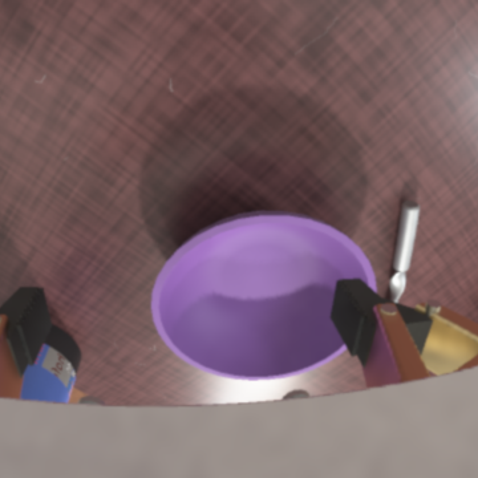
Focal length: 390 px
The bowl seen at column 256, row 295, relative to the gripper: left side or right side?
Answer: Relative to my fingers, the bowl seen at column 256, row 295 is on my right.
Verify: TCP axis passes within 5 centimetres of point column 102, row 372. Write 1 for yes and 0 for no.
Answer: 0
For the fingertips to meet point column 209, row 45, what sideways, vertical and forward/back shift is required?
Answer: The three-part move needed to put the fingertips on point column 209, row 45 is 0.8 centimetres to the right, 7.6 centimetres up and 3.9 centimetres forward.
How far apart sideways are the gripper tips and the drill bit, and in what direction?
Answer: To be in line with the drill bit, the fingertips should slide 9.4 centimetres to the right.
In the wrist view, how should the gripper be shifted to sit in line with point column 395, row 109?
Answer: The alignment correction needed for point column 395, row 109 in the end effector's frame is 7.8 centimetres to the right and 5.8 centimetres up.
